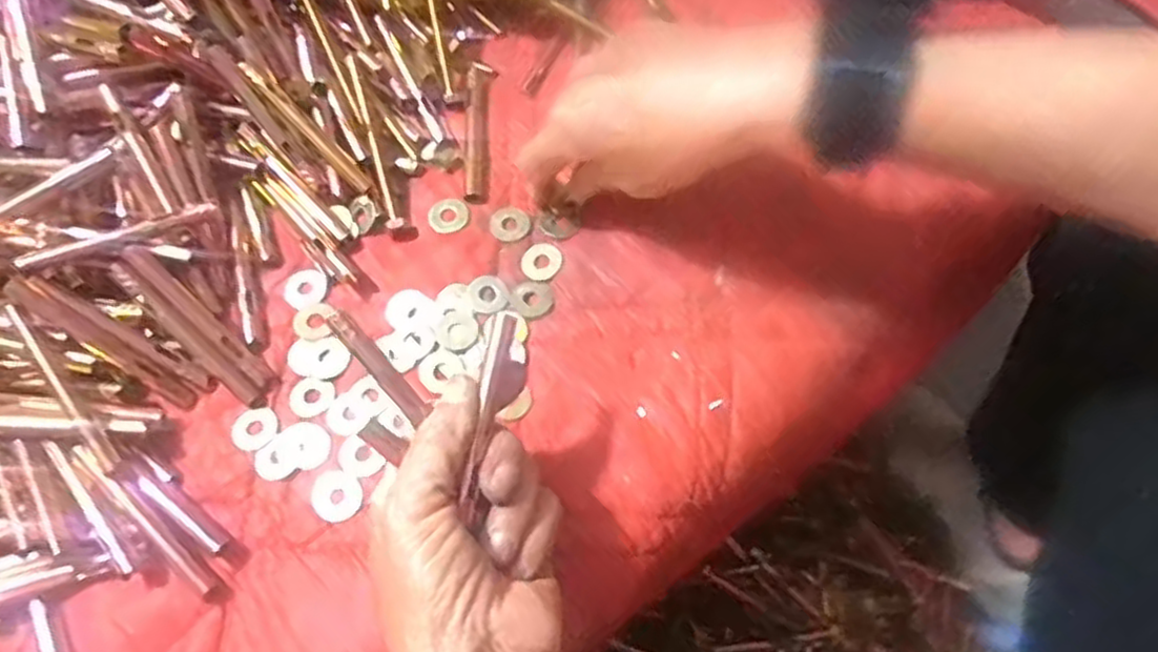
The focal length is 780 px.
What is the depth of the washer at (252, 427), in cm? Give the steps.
Edge pixels: (231, 429), (279, 429)
True size ≈ 2.3 cm
Size in the image = 279 - 231 = 48 px
Depth = focal length * true size / size in the image = 780 * 2.3 / 48 = 37.4 cm
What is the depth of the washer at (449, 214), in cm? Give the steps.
Edge pixels: (427, 216), (470, 216)
True size ≈ 2.3 cm
Size in the image = 470 - 427 = 43 px
Depth = focal length * true size / size in the image = 780 * 2.3 / 43 = 41.7 cm
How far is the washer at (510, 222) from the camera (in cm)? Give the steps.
Edge pixels: (489, 224), (532, 224)
True size ≈ 2.3 cm
Size in the image = 532 - 489 = 43 px
Depth = focal length * true size / size in the image = 780 * 2.3 / 43 = 41.7 cm
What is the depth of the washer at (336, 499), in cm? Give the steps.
Edge pixels: (310, 497), (364, 497)
True size ≈ 2.5 cm
Size in the image = 364 - 310 = 54 px
Depth = focal length * true size / size in the image = 780 * 2.5 / 54 = 36.1 cm
